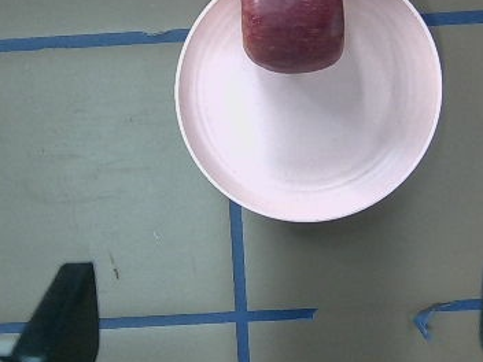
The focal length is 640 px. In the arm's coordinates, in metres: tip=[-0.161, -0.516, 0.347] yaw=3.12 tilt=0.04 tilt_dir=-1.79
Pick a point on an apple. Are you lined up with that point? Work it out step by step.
Apple: pixel (290, 0)
Going straight down, the gripper lands at: (263, 97)
Gap right in the picture: about 0.015 m
Gap up in the picture: about 0.072 m
Picture right, in the arm's axes = (cos(yaw), sin(yaw)) = (cos(3.12), sin(3.12)) = (-1.000, 0.022)
Picture up, in the arm's axes = (-sin(yaw), cos(yaw)) = (-0.022, -1.000)
Move = gap right * picture right + gap up * picture up = 0.015 * (-1.000, 0.022) + 0.072 * (-0.022, -1.000) = (-0.017, -0.072) m
Goal = tip + move = (-0.161, -0.516) + (-0.017, -0.072) = (-0.178, -0.588) m
Length of the move = sqrt((-0.017)^2 + (-0.072)^2) = 0.074 m
Lined up (within 0.02 m)? 0.074 >= 0.02, so no
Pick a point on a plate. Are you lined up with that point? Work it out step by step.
Plate: pixel (308, 148)
Going straight down, the gripper lands at: (263, 97)
Gap right in the picture: about 0.034 m
Gap up in the picture: about -0.041 m
Picture right, in the arm's axes = (cos(yaw), sin(yaw)) = (cos(3.12), sin(3.12)) = (-1.000, 0.022)
Picture up, in the arm's axes = (-sin(yaw), cos(yaw)) = (-0.022, -1.000)
Move = gap right * picture right + gap up * picture up = 0.034 * (-1.000, 0.022) + (-0.041) * (-0.022, -1.000) = (-0.033, 0.042) m
Goal = tip + move = (-0.161, -0.516) + (-0.033, 0.042) = (-0.194, -0.474) m
Length of the move = sqrt((-0.033)^2 + 0.042^2) = 0.053 m
Lined up (within 0.02 m)? 0.053 >= 0.02, so no
